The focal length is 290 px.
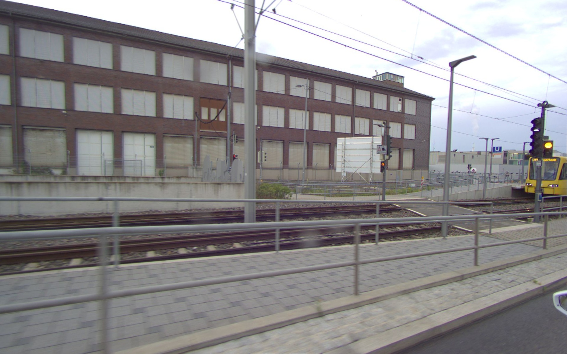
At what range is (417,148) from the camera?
55.6 meters

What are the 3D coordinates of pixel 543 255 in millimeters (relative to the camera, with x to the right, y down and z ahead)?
(4611, 1322, 5195)

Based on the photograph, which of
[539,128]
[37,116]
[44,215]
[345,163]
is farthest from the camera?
[37,116]

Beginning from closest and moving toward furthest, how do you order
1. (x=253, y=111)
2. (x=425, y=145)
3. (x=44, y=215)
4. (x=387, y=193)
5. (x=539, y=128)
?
(x=253, y=111), (x=44, y=215), (x=539, y=128), (x=387, y=193), (x=425, y=145)

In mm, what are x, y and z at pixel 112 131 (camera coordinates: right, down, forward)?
(-18468, -4902, 30924)

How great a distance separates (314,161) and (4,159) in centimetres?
3489

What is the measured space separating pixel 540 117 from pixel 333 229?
354 inches

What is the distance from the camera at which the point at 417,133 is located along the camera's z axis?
182 feet

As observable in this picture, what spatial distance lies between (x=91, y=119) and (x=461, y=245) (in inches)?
1340

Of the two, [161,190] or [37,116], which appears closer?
[161,190]

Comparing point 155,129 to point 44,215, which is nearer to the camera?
point 44,215

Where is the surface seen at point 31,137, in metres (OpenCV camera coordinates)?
(-24.40, -3.83, 27.90)

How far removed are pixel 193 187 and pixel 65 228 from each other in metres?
5.06

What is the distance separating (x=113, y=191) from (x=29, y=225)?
3.36 m

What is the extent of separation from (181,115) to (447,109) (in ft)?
103

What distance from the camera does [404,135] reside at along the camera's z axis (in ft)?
176

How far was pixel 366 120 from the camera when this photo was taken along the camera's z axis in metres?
48.4

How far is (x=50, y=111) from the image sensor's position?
1110 inches

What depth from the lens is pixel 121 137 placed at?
3138 centimetres

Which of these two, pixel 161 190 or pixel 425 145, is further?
pixel 425 145

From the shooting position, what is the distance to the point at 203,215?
987cm

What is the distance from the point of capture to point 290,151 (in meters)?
41.4

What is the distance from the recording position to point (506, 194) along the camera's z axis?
85.2 feet
